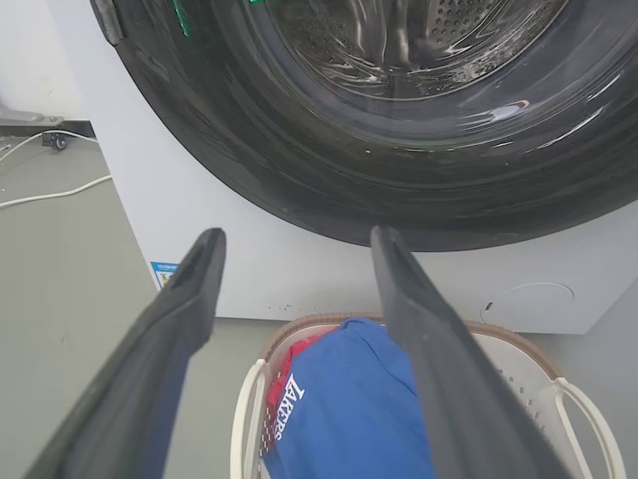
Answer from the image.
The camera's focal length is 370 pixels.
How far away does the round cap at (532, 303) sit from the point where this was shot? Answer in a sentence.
The camera is separated from the round cap at (532, 303) by 49.6 centimetres.

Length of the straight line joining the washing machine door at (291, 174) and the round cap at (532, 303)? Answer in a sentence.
From the washing machine door at (291, 174) to the round cap at (532, 303) it is 37.4 centimetres.

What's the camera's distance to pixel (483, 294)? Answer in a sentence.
The estimated depth of pixel (483, 294) from the camera is 48.6 centimetres.

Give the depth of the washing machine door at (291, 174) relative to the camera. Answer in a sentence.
The washing machine door at (291, 174) has a depth from the camera of 32.8 centimetres.

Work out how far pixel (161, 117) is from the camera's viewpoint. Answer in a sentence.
Pixel (161, 117) lies at roughly 29.5 centimetres from the camera.

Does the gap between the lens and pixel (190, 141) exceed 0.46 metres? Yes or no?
No

